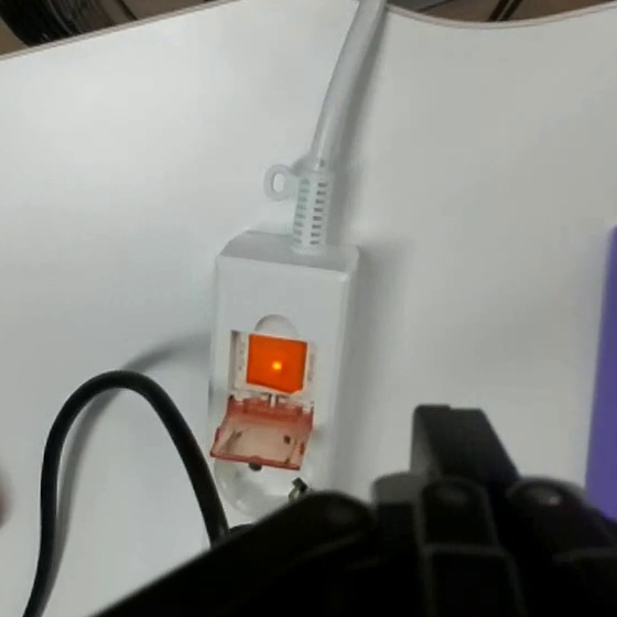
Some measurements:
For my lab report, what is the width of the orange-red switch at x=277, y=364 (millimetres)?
about 22 millimetres
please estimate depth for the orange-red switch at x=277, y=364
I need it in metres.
about 0.290 metres
